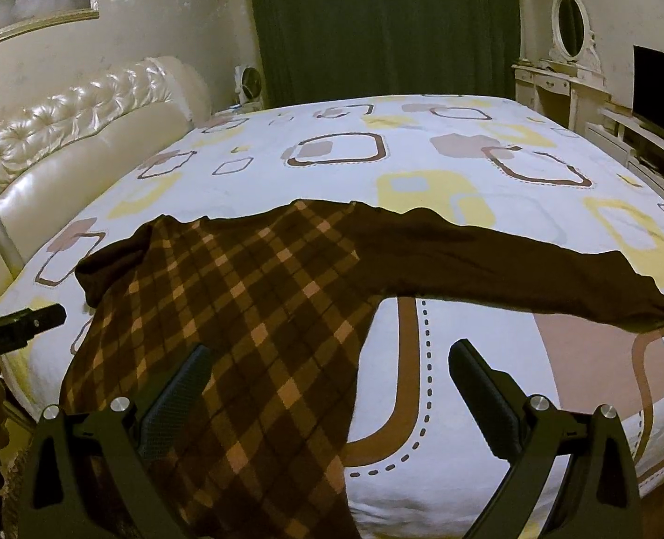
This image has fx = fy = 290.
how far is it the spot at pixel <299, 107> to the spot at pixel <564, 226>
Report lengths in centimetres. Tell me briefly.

About 140.3 cm apart.

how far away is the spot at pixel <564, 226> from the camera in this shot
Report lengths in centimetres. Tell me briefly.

About 31.6 cm.

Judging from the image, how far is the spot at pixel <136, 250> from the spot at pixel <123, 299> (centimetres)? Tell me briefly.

Around 11.1 cm, point to point.

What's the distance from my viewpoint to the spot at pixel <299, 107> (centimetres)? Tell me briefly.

Looks like 135.1 cm.

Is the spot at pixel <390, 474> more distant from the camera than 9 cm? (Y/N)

Y

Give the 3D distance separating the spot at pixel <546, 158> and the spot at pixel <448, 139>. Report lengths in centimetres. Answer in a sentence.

It comes to 26.4 cm.

